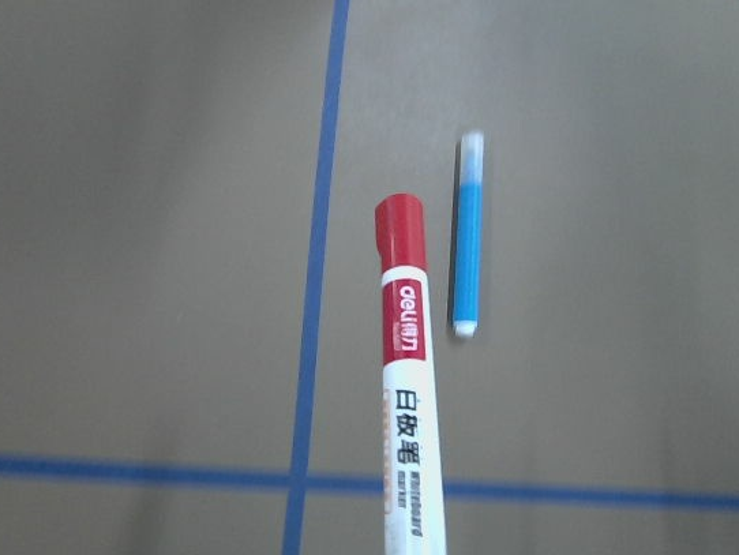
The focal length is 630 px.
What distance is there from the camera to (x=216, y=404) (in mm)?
365

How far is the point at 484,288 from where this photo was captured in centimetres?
42.4

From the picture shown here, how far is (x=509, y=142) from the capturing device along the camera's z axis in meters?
0.450

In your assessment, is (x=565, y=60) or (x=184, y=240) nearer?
(x=184, y=240)

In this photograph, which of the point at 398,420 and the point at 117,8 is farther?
the point at 117,8

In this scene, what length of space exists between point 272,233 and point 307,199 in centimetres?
3.2

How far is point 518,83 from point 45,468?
0.392 m

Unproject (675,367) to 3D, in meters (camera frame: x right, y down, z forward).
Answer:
(0.219, 0.064, 0.451)

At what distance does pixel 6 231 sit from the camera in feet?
1.159

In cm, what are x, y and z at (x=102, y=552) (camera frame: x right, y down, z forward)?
(-14.1, 14.6, 33.5)

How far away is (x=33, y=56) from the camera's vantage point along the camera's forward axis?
37.5 centimetres

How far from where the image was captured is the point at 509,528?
0.396 meters

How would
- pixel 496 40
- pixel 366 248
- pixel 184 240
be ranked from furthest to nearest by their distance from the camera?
1. pixel 496 40
2. pixel 366 248
3. pixel 184 240

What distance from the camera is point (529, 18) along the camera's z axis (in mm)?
475

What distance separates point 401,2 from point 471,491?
1.101ft

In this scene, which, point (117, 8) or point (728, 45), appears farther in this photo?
point (728, 45)

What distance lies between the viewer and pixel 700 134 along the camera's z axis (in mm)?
499

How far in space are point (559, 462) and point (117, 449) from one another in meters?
0.271

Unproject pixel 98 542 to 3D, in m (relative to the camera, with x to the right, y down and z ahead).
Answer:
(-0.143, 0.140, 0.335)

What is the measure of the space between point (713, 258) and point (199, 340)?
14.96 inches

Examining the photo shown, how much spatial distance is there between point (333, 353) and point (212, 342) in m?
0.073

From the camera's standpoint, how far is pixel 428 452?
166mm

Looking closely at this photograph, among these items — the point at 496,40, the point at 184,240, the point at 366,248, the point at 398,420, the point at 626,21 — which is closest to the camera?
the point at 398,420
